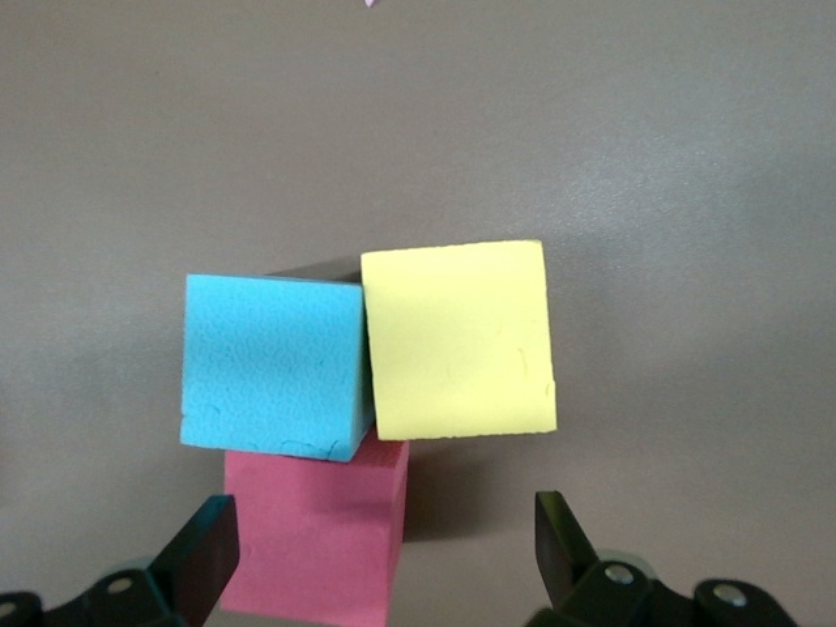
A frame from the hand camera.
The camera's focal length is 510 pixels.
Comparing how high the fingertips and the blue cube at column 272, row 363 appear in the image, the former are lower.
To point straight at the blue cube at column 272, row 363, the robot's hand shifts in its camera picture up.
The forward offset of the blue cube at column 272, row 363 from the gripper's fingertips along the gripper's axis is 0.5 centimeters.
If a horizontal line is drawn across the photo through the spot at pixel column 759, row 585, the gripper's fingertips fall above it.
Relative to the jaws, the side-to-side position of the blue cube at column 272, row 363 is 3.7 centimeters to the left.
